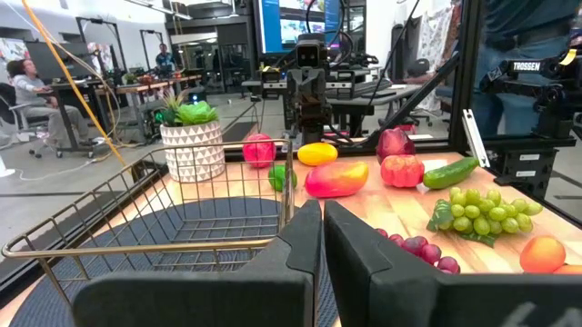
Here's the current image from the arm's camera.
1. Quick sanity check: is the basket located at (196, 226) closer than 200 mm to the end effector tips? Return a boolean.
False
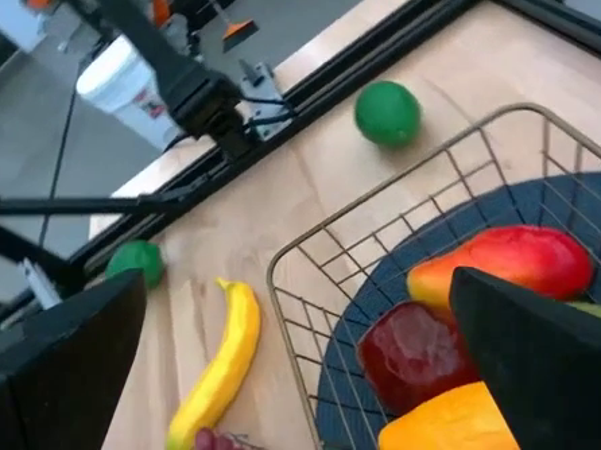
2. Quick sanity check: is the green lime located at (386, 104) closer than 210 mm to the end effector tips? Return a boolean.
False
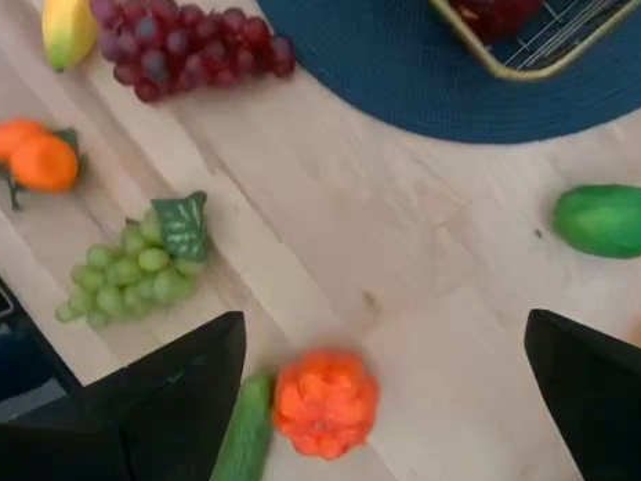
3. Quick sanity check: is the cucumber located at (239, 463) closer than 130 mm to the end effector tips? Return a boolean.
False
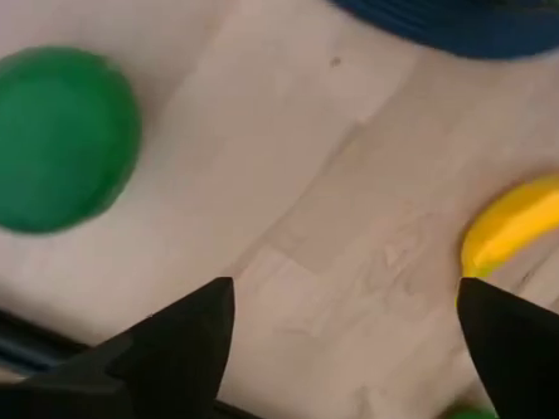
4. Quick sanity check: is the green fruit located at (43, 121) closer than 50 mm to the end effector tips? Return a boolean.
False
